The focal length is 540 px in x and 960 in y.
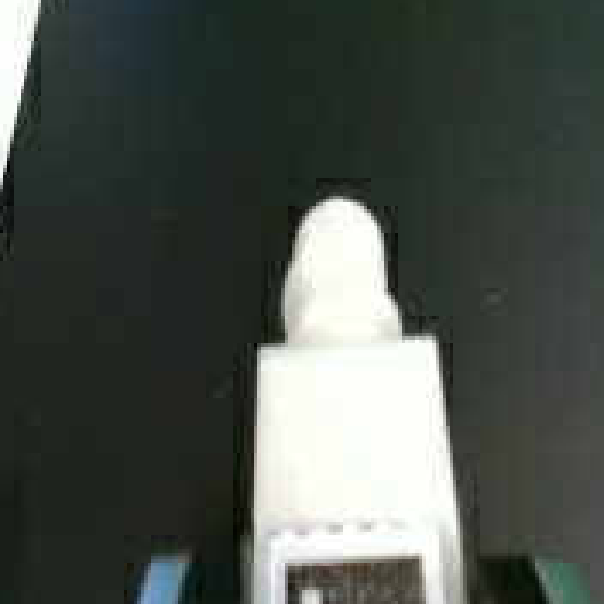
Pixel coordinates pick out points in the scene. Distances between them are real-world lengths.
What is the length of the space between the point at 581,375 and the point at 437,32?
7.9cm

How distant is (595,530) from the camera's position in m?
0.11

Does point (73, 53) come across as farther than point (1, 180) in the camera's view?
Yes

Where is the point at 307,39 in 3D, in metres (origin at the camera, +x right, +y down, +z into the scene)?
(0.002, -0.047, 0.173)

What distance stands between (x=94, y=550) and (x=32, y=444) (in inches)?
0.88

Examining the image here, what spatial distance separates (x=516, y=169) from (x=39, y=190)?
13.1 centimetres

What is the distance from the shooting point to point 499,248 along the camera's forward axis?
13.8 centimetres

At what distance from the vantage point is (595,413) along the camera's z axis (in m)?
0.12

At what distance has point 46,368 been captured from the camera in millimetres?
128

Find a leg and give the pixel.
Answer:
(358, 447)

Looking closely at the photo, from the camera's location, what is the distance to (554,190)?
14.5 centimetres

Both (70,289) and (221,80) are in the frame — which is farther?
(221,80)

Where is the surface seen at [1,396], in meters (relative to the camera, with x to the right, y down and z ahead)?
(-0.068, 0.012, 0.126)

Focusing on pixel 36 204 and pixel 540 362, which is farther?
pixel 36 204

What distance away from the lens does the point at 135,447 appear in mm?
120

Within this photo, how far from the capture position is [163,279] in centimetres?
13.8

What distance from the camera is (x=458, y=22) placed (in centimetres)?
17.4

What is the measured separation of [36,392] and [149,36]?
0.08 meters
